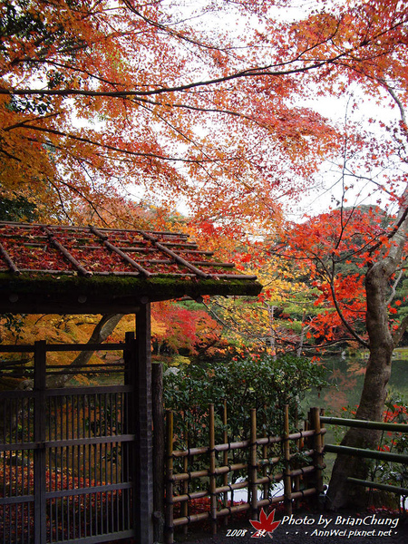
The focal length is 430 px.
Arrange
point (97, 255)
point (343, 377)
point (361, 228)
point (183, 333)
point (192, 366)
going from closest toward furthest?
point (97, 255) < point (192, 366) < point (361, 228) < point (183, 333) < point (343, 377)

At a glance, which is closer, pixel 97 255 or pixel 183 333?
pixel 97 255

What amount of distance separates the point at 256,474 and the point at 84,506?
1.79 metres

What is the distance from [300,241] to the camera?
6.58m

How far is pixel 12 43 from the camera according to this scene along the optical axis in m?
6.04

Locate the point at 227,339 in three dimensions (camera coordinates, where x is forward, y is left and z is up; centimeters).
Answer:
(1448, -77, -226)

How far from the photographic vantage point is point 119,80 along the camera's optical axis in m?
7.02

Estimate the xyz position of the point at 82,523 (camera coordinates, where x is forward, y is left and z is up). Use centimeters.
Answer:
(412, 116, -239)

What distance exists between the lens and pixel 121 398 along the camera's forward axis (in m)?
4.19

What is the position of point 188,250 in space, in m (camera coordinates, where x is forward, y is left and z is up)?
(4.62, 0.17, 0.23)

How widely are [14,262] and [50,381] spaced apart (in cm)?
617

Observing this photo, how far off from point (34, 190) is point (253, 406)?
20.3 feet

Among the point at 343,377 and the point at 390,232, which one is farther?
the point at 343,377

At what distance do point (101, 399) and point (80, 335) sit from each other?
4483 millimetres

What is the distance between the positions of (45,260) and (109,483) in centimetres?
222

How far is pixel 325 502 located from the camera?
16.6ft

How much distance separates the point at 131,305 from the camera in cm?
418

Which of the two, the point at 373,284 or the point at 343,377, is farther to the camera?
the point at 343,377

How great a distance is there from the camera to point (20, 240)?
4.12 metres

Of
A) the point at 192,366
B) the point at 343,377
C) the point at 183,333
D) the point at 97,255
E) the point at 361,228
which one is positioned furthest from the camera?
the point at 343,377

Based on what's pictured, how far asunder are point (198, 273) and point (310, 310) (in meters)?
9.50

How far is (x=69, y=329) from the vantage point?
27.4 feet

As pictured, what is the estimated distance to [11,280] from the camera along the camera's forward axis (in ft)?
10.2
